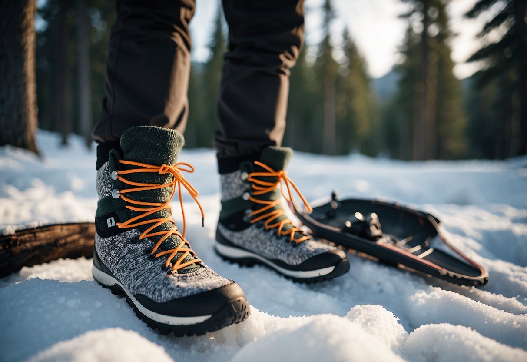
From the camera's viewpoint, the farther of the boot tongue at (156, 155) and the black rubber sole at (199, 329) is the boot tongue.
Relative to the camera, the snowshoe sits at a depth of 76 cm.
